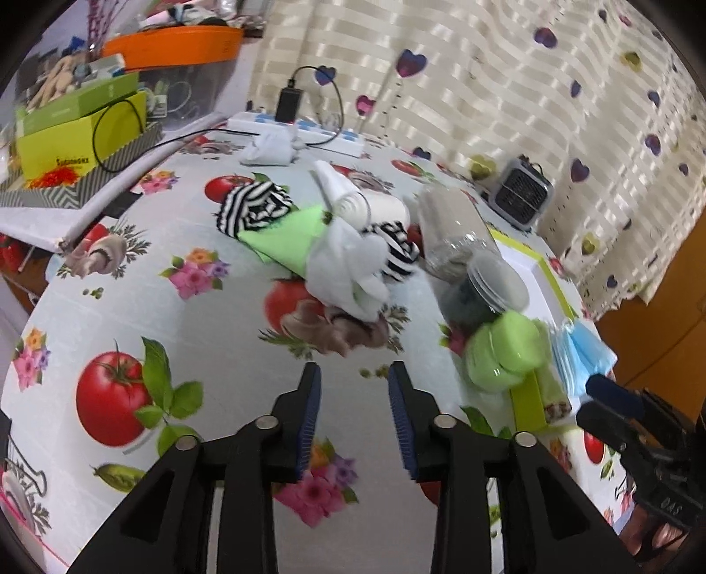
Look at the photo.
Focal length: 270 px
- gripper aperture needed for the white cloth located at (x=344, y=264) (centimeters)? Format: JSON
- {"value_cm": 5.9}
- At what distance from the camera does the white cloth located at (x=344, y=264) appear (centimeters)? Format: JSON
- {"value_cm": 17.2}
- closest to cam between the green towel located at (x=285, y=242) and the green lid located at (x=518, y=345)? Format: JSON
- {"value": "green lid"}
